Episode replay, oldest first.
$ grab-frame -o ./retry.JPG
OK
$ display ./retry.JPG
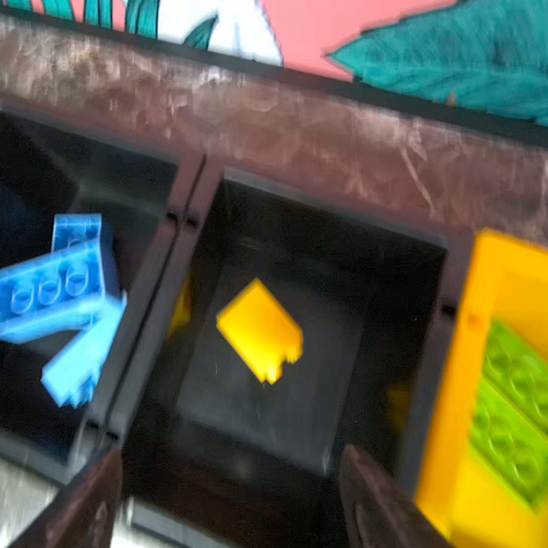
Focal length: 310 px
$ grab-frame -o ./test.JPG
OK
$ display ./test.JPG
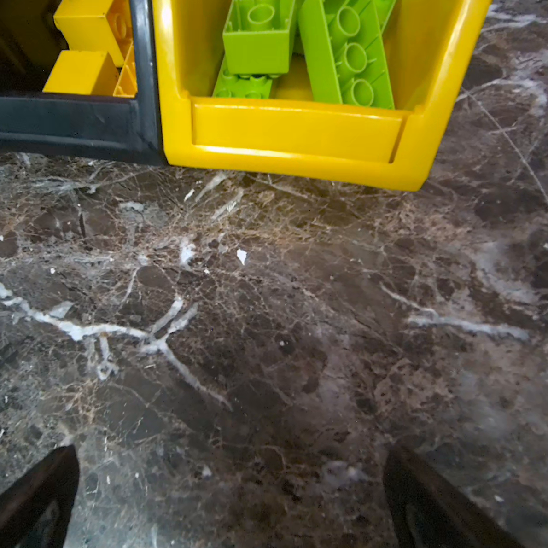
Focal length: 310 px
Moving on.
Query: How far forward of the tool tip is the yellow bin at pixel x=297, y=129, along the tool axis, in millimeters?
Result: Close to 88 millimetres.
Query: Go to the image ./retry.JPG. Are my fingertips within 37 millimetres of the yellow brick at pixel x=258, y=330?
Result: No
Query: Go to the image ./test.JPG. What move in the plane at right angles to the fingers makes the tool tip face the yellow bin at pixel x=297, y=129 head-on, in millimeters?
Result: 32 millimetres right and 84 millimetres up should do it.
